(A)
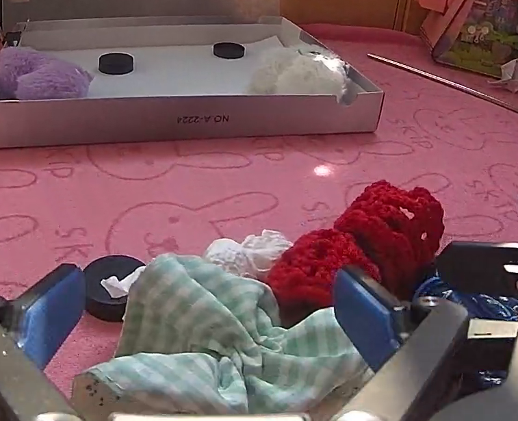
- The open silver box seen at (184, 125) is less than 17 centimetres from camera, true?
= no
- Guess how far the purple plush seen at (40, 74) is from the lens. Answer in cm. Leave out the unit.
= 34
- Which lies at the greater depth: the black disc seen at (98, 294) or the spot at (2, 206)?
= spot at (2, 206)
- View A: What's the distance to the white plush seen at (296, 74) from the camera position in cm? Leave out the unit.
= 40
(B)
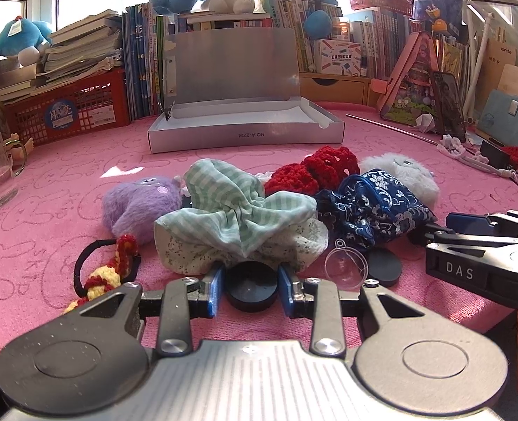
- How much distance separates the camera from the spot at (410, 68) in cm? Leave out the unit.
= 47
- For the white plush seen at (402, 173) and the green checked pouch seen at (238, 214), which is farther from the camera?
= white plush
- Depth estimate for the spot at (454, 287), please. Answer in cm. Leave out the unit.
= 15
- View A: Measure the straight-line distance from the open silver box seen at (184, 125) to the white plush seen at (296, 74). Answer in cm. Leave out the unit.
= 11
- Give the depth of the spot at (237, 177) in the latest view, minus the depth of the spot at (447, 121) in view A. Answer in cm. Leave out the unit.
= -28
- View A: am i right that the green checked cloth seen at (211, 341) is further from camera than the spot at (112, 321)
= no
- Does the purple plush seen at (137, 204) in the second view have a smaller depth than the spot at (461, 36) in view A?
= yes
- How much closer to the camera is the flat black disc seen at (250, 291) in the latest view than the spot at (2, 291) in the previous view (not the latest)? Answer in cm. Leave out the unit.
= 7
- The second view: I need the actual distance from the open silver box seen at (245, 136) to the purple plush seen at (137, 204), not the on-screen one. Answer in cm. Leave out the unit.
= 22
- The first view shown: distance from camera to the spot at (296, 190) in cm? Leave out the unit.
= 32
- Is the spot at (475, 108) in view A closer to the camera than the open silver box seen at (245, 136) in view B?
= no
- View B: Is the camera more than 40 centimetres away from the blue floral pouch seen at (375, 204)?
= no
